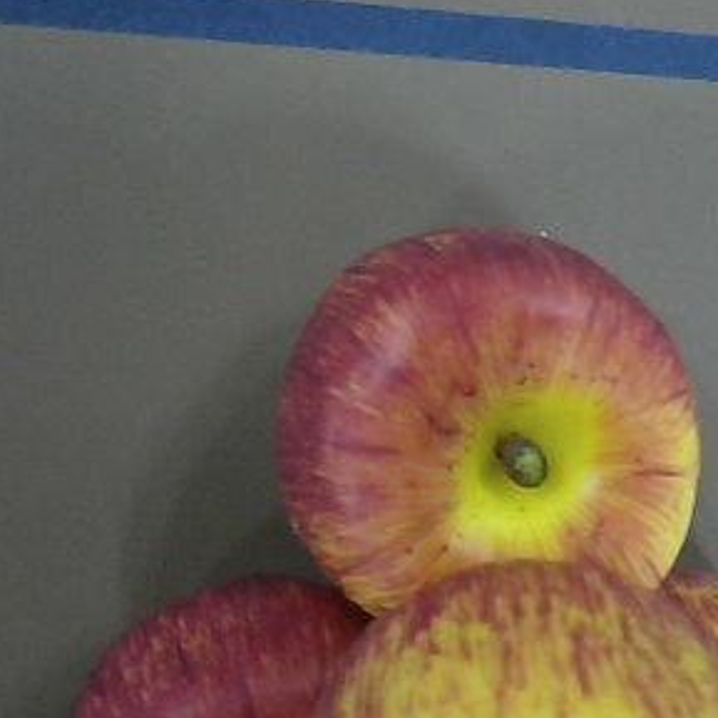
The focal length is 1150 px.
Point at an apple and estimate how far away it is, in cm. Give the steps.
Position in the image: (490, 403)
Edge pixels: (278, 432), (691, 394)
Span in pixels = sqrt((691 - 278)^2 + (432 - 394)^2) = 415 px
True span ≈ 6.7 cm
Distance = focal length * true span / span in pixels = 1150 * 6.7 / 415 = 18.6 cm
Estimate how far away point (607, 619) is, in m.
0.139
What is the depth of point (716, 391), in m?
0.242
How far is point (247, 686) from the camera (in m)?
0.179
